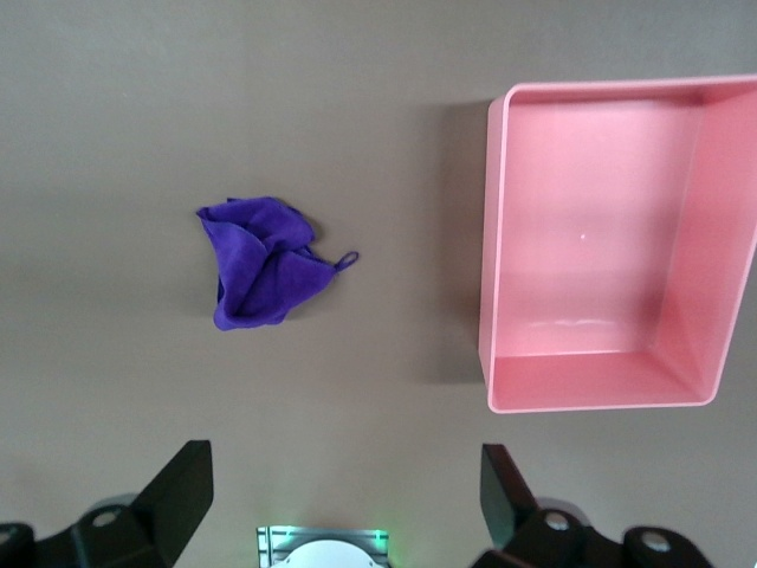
tool-frame up/down offset to the purple cloth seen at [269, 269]:
Up by 4.0 cm
lateral move to align with the purple cloth:
Left by 10.6 cm
the purple cloth distance along gripper axis:
33.1 cm
